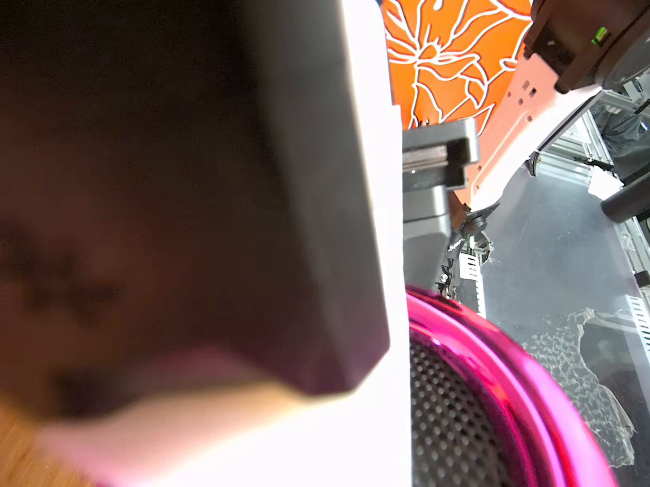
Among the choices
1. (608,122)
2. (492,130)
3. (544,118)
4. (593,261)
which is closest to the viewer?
(544,118)

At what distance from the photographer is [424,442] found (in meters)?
0.064

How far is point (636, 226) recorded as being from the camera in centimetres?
61.0

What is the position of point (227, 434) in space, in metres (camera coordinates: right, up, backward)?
(-0.024, -0.045, -0.074)

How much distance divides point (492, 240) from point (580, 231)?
248mm

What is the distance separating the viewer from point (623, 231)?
0.598 m

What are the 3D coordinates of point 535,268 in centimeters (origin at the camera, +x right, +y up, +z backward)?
(43.8, -4.9, -52.7)

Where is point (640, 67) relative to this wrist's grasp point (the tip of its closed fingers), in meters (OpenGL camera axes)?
(0.240, 0.179, -0.091)

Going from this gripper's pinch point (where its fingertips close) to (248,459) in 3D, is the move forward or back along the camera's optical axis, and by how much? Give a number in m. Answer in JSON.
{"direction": "back", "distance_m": 0.023}

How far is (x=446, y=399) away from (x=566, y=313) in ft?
2.015

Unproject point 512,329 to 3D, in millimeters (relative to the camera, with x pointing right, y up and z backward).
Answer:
(339, -145, -465)

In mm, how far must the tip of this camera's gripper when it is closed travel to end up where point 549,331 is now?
562

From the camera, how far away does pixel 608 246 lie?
1.886 ft

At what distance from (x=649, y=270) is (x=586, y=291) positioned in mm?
175

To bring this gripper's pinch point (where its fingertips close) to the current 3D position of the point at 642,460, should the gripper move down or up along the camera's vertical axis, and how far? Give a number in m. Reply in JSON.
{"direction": "down", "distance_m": 0.273}

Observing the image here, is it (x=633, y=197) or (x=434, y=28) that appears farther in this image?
(x=633, y=197)

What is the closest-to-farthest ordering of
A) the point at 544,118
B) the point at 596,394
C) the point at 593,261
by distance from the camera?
the point at 544,118 < the point at 596,394 < the point at 593,261

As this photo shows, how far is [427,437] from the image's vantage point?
6.5 cm

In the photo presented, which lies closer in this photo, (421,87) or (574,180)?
(421,87)

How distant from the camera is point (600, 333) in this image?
0.478 metres

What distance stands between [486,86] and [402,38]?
21.8 centimetres

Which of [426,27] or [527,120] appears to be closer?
[527,120]

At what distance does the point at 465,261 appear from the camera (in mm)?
513

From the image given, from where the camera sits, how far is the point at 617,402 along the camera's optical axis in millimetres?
425

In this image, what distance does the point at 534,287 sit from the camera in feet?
1.664

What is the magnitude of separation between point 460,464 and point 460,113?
73.9 cm

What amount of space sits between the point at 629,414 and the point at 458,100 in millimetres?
654
